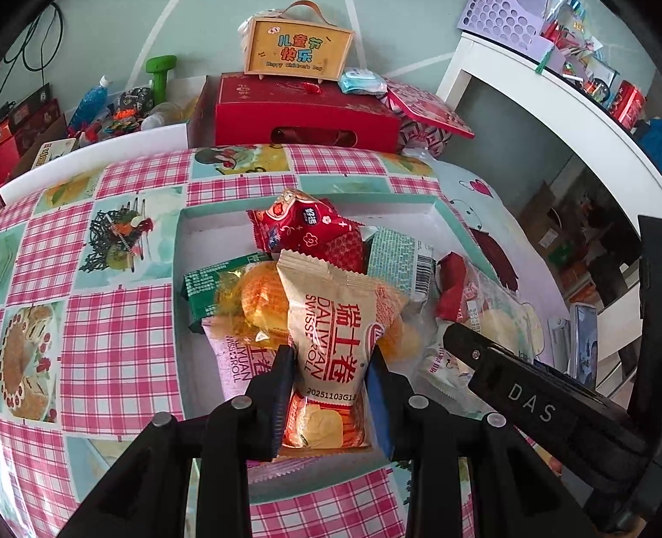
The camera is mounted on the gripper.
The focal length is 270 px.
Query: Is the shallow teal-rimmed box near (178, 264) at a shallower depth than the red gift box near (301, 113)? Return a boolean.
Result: true
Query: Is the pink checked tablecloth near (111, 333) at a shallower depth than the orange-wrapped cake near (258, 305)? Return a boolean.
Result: false
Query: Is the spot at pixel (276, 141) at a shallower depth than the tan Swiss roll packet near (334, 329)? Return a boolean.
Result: false
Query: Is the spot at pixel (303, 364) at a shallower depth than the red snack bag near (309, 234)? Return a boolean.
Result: true
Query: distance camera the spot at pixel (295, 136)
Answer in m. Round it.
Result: Around 0.40 meters.
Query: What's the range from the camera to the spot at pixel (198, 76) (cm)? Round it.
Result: Close to 43 centimeters.
